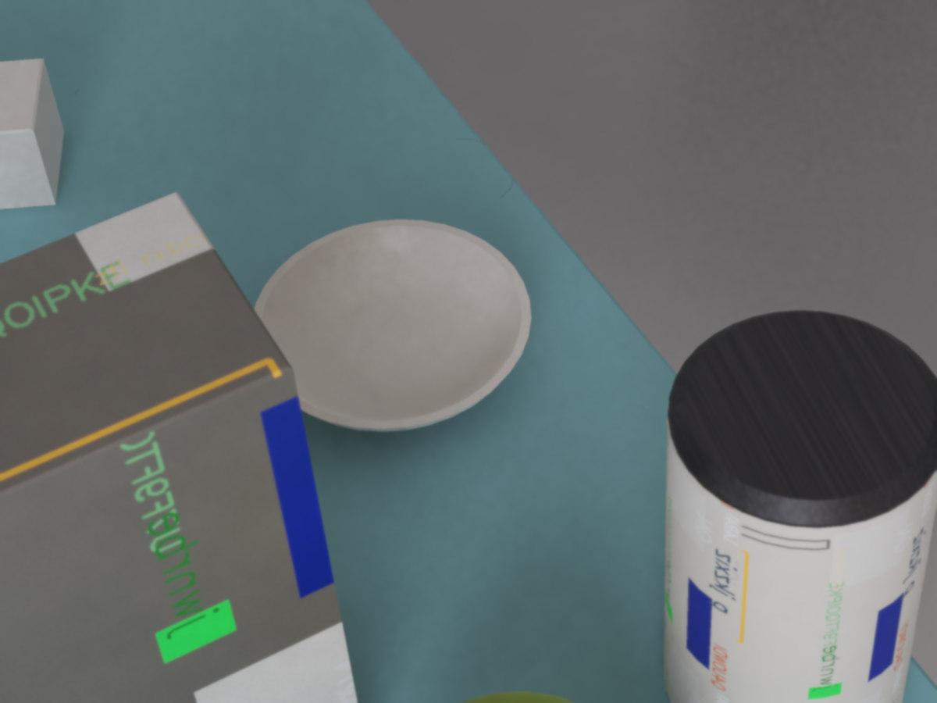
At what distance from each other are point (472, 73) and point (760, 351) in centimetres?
144.6

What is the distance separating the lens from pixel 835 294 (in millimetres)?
1719

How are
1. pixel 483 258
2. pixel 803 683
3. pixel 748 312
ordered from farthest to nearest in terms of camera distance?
pixel 748 312, pixel 483 258, pixel 803 683

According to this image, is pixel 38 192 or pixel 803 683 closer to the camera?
pixel 803 683

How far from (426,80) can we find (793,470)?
320 mm

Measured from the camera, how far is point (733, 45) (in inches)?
75.97

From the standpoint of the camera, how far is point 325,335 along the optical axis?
2.217 feet

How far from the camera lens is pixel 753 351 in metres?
0.50

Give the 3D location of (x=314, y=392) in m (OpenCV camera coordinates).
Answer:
(-0.048, 0.013, 0.657)

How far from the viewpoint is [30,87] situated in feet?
2.35

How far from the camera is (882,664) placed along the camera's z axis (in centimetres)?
53.0

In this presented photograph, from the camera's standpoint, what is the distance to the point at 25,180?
719 millimetres

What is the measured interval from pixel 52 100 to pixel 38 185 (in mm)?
35

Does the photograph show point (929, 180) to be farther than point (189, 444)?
Yes

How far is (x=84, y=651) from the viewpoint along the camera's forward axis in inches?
18.82

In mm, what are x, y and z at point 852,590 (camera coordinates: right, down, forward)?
(91, 57, 496)

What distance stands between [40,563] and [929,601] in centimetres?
115.6
